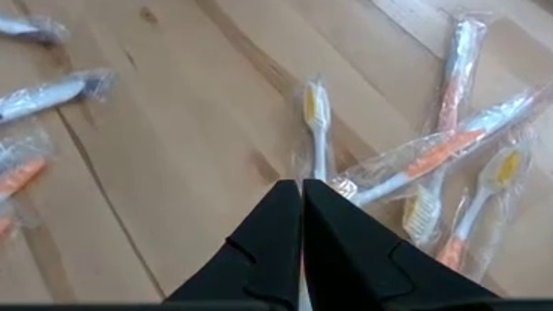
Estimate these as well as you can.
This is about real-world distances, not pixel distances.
<question>Distance, point (x=541, y=189) to point (x=126, y=79)?</question>
<answer>26 cm</answer>
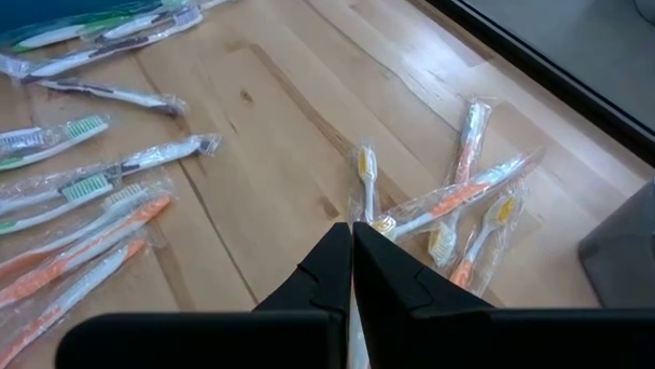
<question>Distance, point (x=123, y=172) to point (x=405, y=39)?</question>
<answer>32 cm</answer>
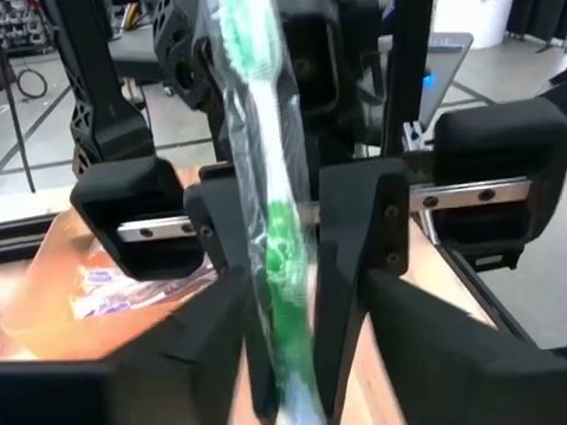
<question>Distance, point (x=504, y=171) to point (x=406, y=112)?</question>
<answer>34 cm</answer>
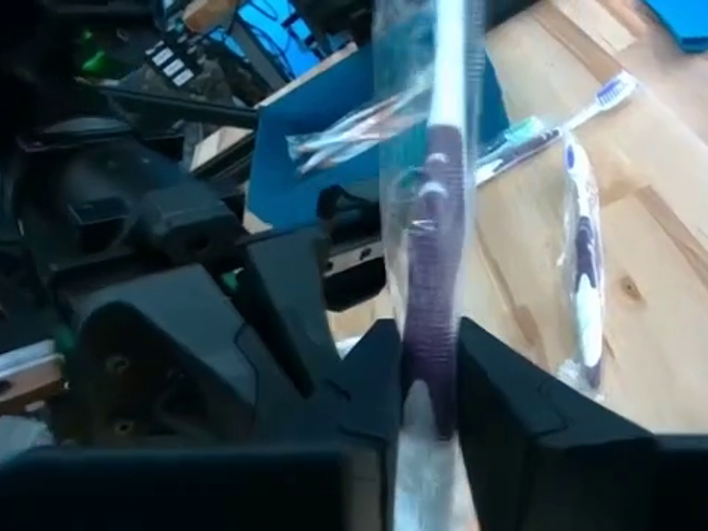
<question>Distance, point (x=373, y=419) to point (x=238, y=365)?</question>
<answer>5 cm</answer>
